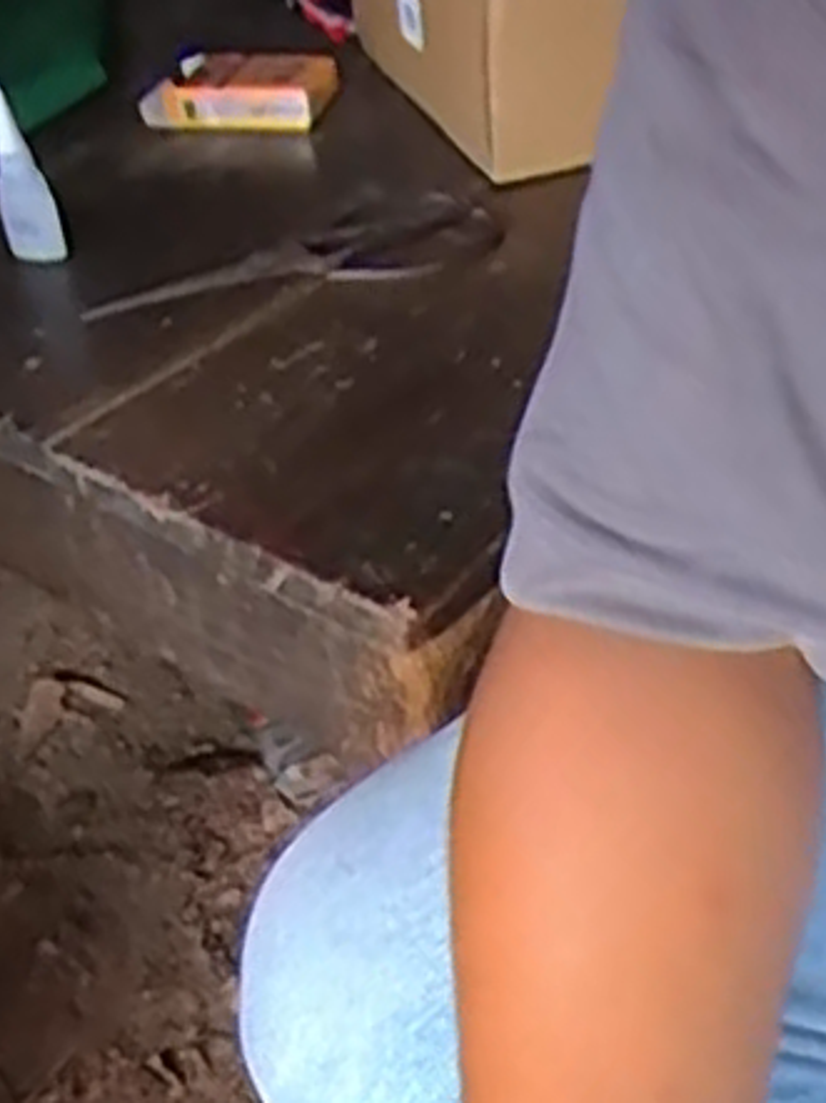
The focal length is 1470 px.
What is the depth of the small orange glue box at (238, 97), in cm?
91.7
